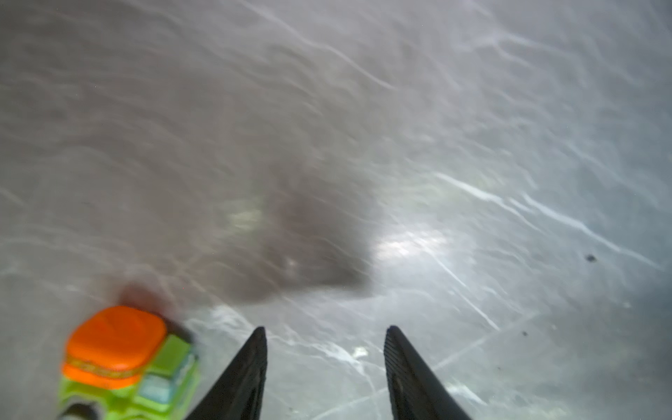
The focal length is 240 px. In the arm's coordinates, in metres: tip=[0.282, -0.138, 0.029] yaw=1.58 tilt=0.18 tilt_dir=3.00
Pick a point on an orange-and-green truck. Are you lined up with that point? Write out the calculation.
Orange-and-green truck: pixel (129, 365)
Going straight down, the gripper lands at: (324, 307)
Gap right in the picture ≈ -0.078 m
Gap up in the picture ≈ -0.008 m
Picture right, in the arm's axes = (cos(yaw), sin(yaw)) = (cos(1.58), sin(1.58)) = (-0.009, 1.000)
Picture up, in the arm's axes = (-sin(yaw), cos(yaw)) = (-1.000, -0.009)
Move = gap right × picture right + gap up × picture up = -0.078 × (-0.009, 1.000) + (-0.008) × (-1.000, -0.009) = (0.009, -0.078) m
Goal = tip + move = (0.282, -0.138) + (0.009, -0.078) = (0.291, -0.216) m
Distance to move = √(0.009² + (-0.078)²) = 0.079 m
Lined up (within 0.02 m)? 0.079 ≥ 0.02, so no
